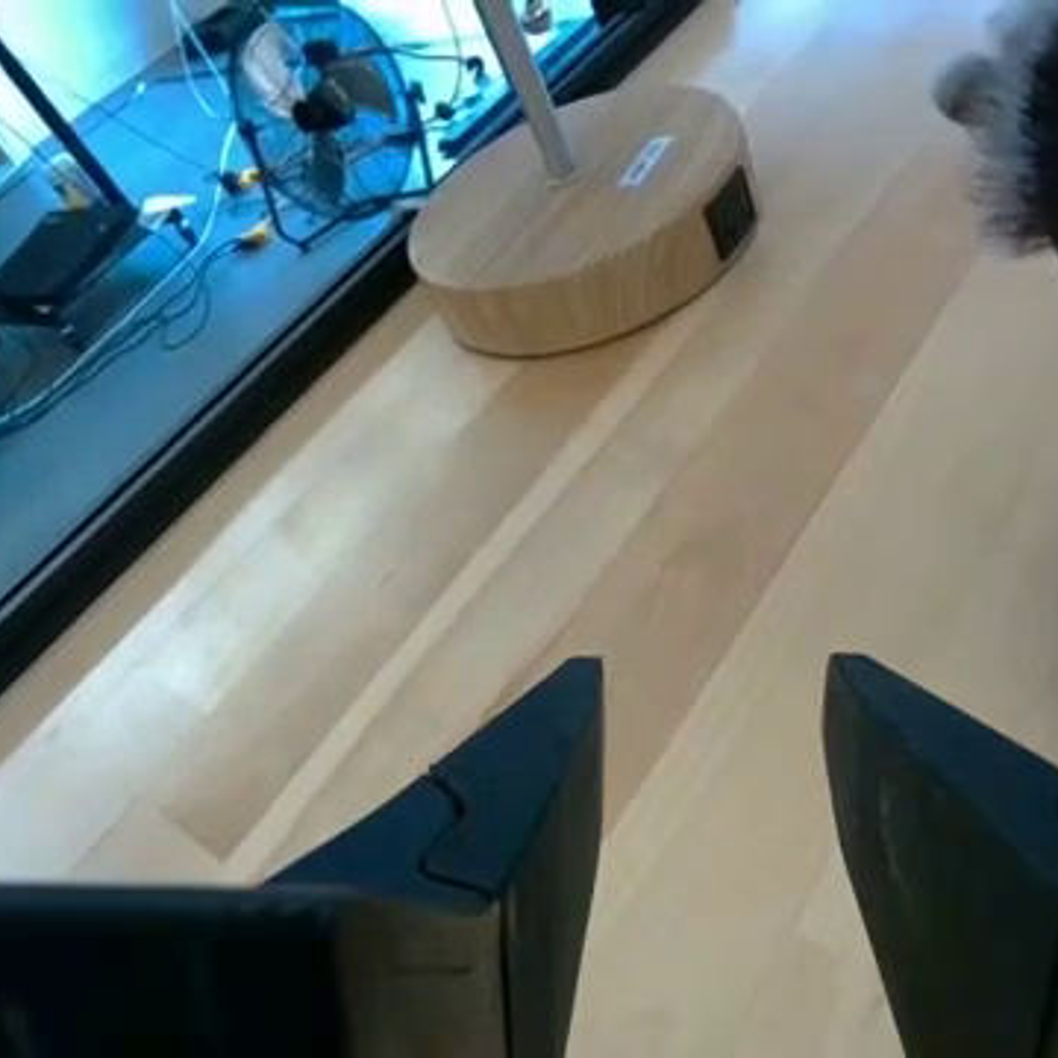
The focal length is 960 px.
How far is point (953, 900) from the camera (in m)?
0.069
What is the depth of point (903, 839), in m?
0.079
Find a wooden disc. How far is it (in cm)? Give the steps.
Pixel: (556, 265)
Opposite edges: (434, 292), (745, 153)
Apparent size = √((745 - 434)² + (292 - 153)²) = 341 px
Physical size ≈ 12.4 cm
Depth = focal length · physical size / apparent size = 960 · 12.4 / 341 = 34.9 cm
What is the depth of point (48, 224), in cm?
328.1
